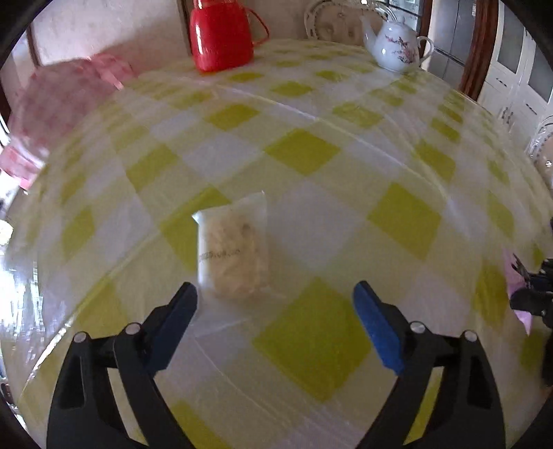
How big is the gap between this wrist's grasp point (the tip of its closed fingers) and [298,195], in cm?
6.6

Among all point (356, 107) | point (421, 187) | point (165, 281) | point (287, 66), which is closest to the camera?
point (165, 281)

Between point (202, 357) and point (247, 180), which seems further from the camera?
point (247, 180)

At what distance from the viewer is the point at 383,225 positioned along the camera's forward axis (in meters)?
0.139

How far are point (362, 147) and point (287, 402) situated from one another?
21.4cm

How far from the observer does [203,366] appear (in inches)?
3.75

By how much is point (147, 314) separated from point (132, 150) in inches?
8.24

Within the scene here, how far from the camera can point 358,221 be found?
0.142 meters

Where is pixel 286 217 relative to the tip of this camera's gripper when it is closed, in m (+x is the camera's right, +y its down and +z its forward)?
(0.007, -0.042, 0.016)

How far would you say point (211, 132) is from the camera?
0.692 ft

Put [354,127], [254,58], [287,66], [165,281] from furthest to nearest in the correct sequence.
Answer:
[254,58]
[287,66]
[354,127]
[165,281]

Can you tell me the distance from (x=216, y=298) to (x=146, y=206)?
0.106 meters

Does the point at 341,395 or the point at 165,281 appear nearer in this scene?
the point at 341,395

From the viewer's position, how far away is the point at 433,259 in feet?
0.399

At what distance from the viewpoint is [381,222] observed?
140mm

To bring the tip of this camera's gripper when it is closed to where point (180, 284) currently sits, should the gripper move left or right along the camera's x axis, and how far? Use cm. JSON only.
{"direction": "left", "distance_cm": 6.0}

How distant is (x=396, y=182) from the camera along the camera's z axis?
0.161 metres

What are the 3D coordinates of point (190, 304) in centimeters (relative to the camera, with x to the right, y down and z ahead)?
(-4.5, 4.1, 10.0)

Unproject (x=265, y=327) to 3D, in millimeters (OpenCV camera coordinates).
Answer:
(-5, 55, 108)

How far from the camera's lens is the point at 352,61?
38.0 cm

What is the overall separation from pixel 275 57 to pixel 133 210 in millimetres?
479

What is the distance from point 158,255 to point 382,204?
170mm

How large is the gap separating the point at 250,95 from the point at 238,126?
94 mm

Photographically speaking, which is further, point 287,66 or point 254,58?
point 254,58

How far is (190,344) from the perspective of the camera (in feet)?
0.335

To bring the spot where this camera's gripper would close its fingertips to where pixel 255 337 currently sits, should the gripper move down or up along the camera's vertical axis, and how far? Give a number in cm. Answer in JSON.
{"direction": "down", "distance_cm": 2.6}

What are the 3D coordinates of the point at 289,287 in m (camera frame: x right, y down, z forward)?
(0.008, 0.035, 0.120)
